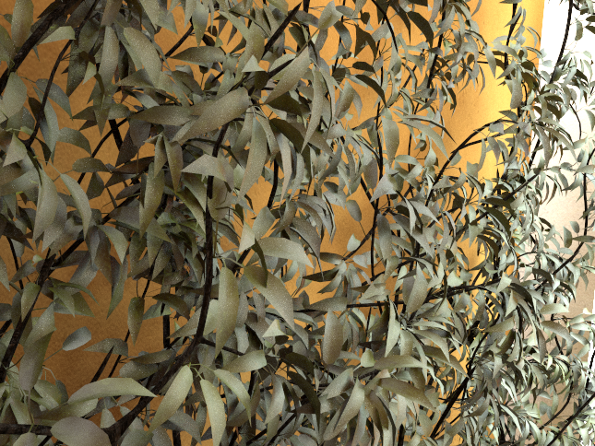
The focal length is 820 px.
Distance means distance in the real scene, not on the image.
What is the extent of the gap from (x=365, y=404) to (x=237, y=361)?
203mm

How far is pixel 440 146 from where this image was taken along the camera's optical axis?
3.41 ft

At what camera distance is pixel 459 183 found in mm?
1320

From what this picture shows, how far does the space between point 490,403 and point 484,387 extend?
106 millimetres

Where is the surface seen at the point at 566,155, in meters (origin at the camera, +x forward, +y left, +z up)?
(2.73, -0.87, 0.22)

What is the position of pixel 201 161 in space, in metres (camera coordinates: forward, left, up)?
(0.74, 0.09, 0.06)

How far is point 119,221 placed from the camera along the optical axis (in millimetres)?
992

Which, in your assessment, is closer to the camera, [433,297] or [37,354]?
[37,354]

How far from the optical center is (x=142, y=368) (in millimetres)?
1044

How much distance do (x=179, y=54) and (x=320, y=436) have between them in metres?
0.58

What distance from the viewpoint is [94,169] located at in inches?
38.4

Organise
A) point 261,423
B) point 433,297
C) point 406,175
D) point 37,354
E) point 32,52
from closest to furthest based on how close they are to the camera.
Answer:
point 37,354
point 32,52
point 261,423
point 433,297
point 406,175

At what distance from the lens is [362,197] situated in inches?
77.5

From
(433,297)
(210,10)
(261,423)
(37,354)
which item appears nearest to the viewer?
(37,354)

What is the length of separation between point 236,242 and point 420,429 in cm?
88

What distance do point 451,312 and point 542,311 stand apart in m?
0.27

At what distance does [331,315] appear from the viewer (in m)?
1.02

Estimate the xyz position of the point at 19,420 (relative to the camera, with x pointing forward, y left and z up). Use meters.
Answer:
(0.90, 0.31, -0.22)

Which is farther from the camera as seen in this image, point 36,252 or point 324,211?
point 36,252

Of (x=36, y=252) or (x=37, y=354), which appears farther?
(x=36, y=252)

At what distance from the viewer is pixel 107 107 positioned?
3.30 feet

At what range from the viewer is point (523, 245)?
2.47 meters

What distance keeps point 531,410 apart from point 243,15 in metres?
1.45
